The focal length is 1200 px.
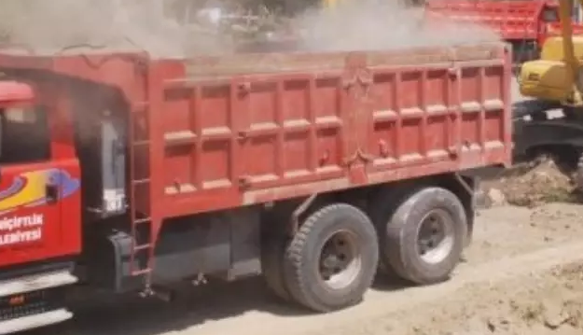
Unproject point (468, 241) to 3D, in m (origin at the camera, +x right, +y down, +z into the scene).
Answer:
(1.82, 0.76, 12.48)

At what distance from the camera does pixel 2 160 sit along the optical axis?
8.92 metres

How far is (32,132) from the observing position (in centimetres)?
910

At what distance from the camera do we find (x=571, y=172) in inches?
673

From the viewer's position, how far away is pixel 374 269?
36.8 feet

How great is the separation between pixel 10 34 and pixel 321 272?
3.52 metres

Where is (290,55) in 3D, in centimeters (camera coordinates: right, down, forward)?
(-1, -96, 1032)

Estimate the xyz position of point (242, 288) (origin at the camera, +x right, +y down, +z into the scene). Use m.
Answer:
(-0.47, 1.17, 11.66)

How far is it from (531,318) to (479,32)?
16.5ft

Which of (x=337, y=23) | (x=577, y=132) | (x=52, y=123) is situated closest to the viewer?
(x=52, y=123)

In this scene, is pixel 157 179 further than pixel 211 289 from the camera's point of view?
No

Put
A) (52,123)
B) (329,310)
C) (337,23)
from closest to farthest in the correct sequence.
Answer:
(52,123)
(329,310)
(337,23)

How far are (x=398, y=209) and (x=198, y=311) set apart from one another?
2.14 metres

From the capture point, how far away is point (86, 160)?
373 inches

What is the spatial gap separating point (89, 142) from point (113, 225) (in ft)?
2.31

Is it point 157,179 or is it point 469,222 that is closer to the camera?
point 157,179

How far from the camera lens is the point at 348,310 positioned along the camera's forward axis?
10949mm

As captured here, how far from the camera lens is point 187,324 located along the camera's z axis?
34.5 ft

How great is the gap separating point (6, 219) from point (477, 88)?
517 cm

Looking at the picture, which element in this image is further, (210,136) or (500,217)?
(500,217)

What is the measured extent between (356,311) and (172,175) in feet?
7.71

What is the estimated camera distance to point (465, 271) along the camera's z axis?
12334 mm

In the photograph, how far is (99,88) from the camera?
9.36 m
